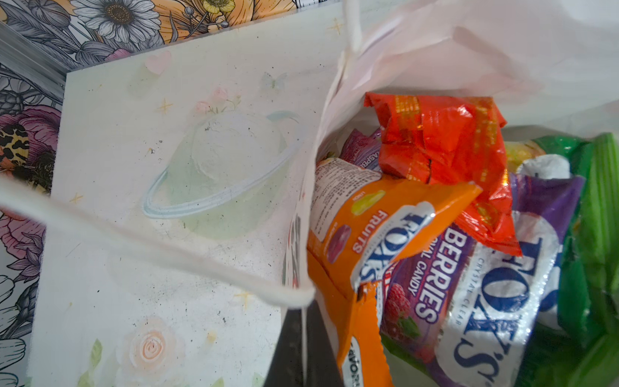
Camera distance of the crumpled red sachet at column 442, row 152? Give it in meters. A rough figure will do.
0.14m.
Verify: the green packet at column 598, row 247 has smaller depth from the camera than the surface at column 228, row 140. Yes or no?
yes
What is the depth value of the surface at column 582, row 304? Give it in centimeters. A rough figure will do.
Around 13cm.
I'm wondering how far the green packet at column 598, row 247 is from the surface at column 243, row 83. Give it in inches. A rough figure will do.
Just about 17in.
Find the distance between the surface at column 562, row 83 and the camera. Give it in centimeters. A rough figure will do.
That's 13cm.
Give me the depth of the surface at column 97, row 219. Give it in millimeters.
The camera is 386mm from the surface at column 97, row 219.
